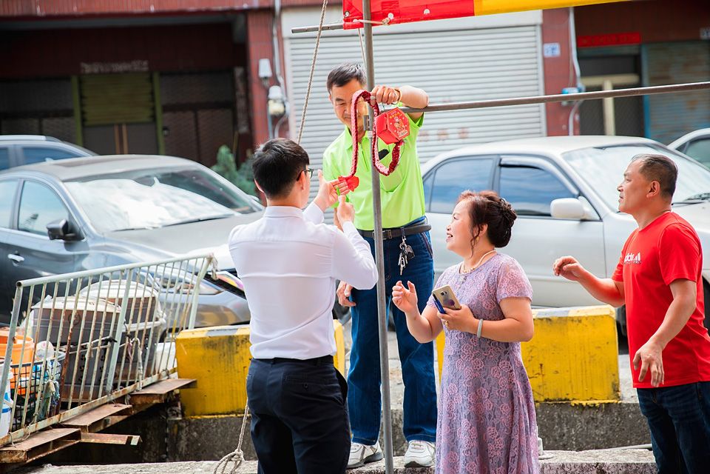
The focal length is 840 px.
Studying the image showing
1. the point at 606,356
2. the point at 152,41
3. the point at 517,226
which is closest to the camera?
the point at 606,356

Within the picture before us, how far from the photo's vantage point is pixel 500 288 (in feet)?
10.3

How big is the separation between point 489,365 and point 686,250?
2.78 feet

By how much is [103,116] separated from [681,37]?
37.3ft

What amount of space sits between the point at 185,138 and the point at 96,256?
10465mm

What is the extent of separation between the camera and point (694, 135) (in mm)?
9359

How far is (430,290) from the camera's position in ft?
13.3

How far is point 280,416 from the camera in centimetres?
299

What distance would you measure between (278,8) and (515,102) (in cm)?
1094

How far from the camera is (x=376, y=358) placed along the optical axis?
4066mm

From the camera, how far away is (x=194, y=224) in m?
7.04

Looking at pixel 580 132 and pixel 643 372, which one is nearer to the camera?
pixel 643 372

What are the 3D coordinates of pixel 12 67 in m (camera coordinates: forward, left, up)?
(15.61, 6.39, 3.15)

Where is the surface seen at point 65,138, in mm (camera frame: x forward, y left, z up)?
(16328, 5643, 1924)

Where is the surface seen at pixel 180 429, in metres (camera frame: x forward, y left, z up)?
(5.26, 1.10, -1.21)

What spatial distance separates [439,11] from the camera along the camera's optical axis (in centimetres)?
354

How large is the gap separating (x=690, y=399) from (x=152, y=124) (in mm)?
14736

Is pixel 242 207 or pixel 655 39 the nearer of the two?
pixel 242 207

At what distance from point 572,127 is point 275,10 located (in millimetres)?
5390

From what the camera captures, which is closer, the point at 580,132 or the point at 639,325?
the point at 639,325

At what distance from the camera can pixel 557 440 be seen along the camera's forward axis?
16.1 feet

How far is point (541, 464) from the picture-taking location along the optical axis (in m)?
3.97

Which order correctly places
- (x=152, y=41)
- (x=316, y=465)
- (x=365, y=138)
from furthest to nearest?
(x=152, y=41), (x=365, y=138), (x=316, y=465)
